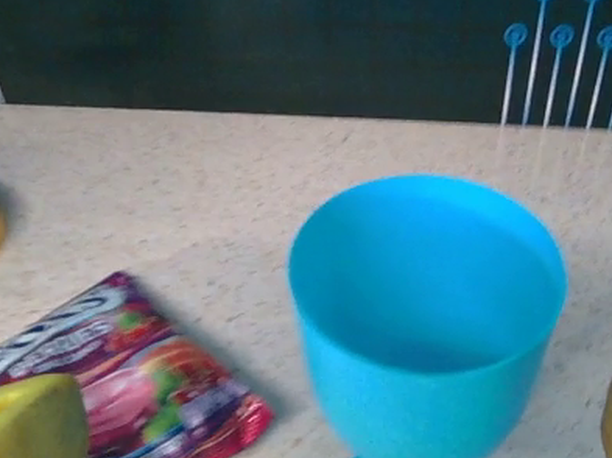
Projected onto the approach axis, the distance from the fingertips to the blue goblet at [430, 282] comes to 113 millimetres.
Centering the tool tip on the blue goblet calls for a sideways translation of 33 millimetres to the right.
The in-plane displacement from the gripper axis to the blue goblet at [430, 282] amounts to 33 millimetres to the right and 59 millimetres down.
